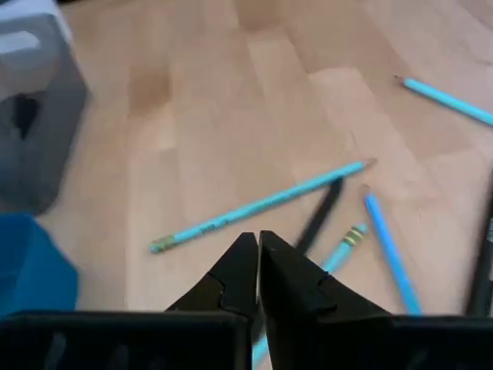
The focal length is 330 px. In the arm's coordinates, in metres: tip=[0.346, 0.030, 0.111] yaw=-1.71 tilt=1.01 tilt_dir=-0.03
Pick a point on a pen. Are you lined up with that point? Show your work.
Pen: pixel (491, 236)
Spot straight below the gripper: (277, 336)
Offset right in the image ≈ 0.141 m
Offset up in the image ≈ 0.051 m
Image right, in the arm's axes = (cos(yaw), sin(yaw)) = (cos(-1.71), sin(-1.71)) = (-0.139, -0.990)
Image up, in the arm's axes = (-sin(yaw), cos(yaw)) = (0.990, -0.139)
Move = offset right × image right + offset up × image up = 0.141 × (-0.139, -0.990) + 0.051 × (0.990, -0.139) = (0.031, -0.147) m
Goal = tip + move = (0.346, 0.030) + (0.031, -0.147) = (0.377, -0.117) m
Length of the move = √(0.031² + (-0.147)²) = 0.150 m
Lined up (within 0.02 m)? 0.150 ≥ 0.02, so no
